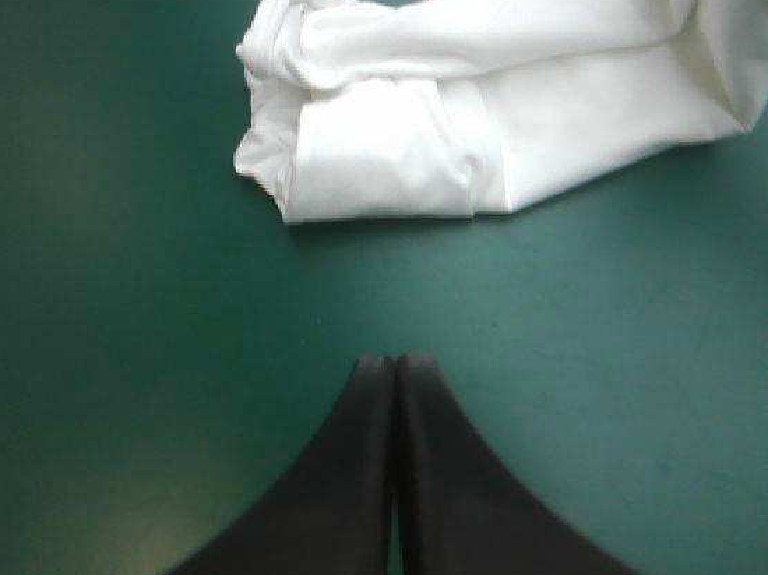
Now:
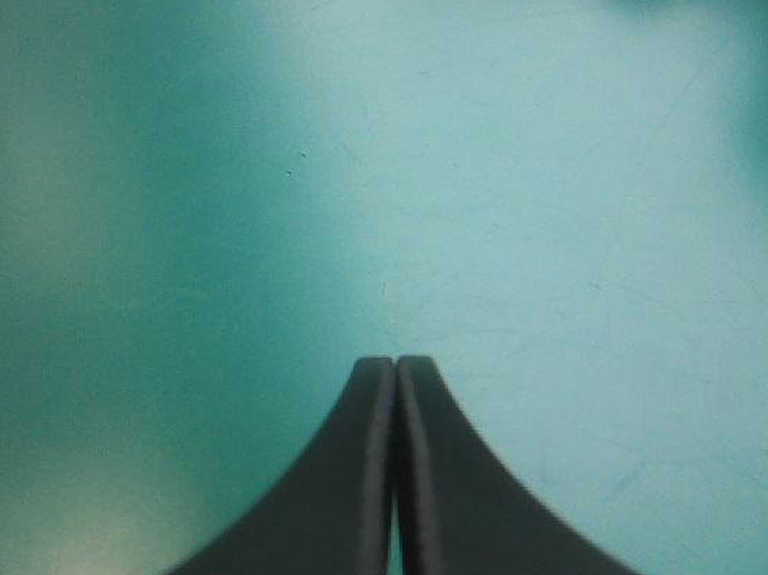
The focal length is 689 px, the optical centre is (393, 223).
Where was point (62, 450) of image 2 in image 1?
out of view
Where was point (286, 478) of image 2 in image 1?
on the gripper
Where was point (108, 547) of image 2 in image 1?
out of view
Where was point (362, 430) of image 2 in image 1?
on the gripper
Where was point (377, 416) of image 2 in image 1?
on the gripper
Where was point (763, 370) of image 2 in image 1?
out of view
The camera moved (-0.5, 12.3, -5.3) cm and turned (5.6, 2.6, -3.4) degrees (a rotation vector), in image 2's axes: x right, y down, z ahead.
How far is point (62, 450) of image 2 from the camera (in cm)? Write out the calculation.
Match in image 1: out of view, so can't triangulate
Depth by eye ~ 34.0 cm
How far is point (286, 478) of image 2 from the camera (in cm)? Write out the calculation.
Match in image 1: it moves with the camera, so can't triangulate
Depth by eye ~ 8.0 cm
